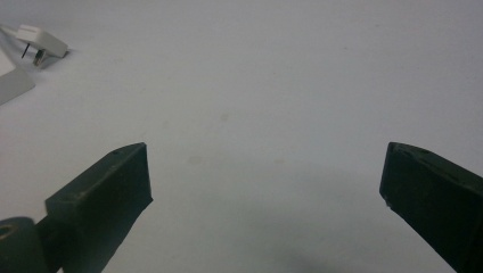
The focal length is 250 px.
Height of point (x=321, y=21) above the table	0.0 centimetres.
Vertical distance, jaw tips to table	4.5 centimetres.
